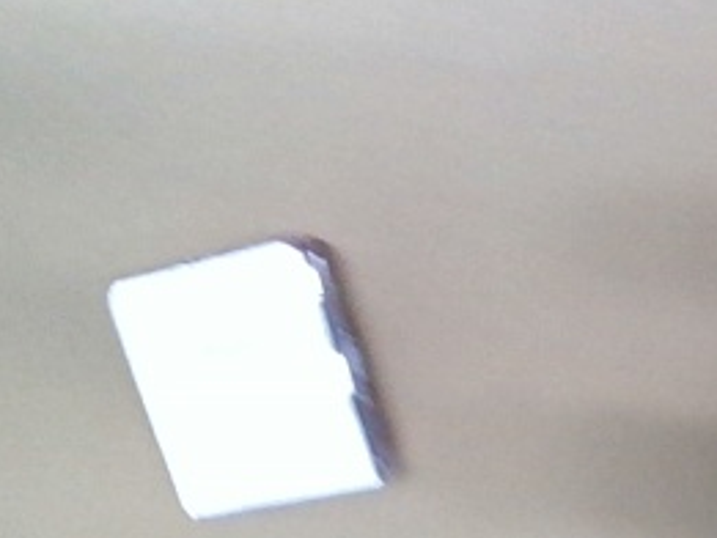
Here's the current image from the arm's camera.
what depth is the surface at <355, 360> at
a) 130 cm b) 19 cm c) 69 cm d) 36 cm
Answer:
d) 36 cm
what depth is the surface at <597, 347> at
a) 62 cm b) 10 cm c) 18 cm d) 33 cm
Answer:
d) 33 cm
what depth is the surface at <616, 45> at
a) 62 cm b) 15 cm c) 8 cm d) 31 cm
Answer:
d) 31 cm
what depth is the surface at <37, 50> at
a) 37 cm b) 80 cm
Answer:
a) 37 cm
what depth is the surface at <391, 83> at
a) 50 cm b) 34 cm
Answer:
b) 34 cm
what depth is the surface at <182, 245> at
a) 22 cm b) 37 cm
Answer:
b) 37 cm
